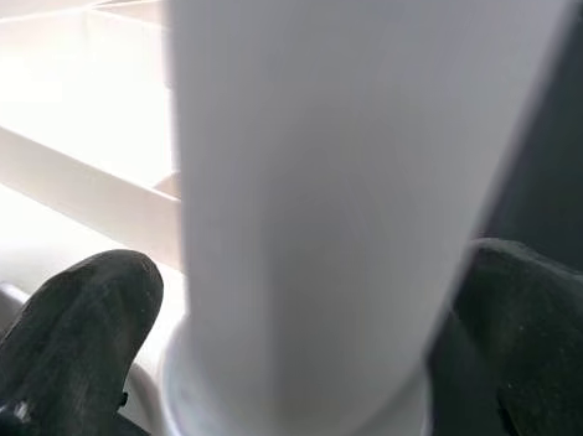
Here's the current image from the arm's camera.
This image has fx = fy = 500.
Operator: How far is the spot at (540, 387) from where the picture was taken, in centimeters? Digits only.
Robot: 7.3
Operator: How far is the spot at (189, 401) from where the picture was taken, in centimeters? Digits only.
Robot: 9.1
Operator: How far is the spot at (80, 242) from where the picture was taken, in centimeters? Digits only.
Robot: 15.2
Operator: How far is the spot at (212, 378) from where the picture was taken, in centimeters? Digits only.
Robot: 8.6
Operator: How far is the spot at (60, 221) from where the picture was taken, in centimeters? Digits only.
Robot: 16.0
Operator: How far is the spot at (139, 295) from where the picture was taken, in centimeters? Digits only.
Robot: 8.1
